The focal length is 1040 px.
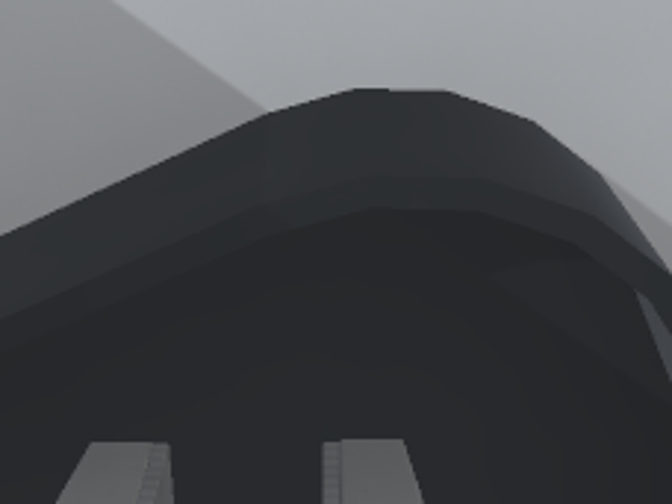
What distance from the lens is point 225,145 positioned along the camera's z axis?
0.118 metres

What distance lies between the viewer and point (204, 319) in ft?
0.428

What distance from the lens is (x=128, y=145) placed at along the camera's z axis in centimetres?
12.4

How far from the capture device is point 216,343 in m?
0.132

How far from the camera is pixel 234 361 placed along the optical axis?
133 mm
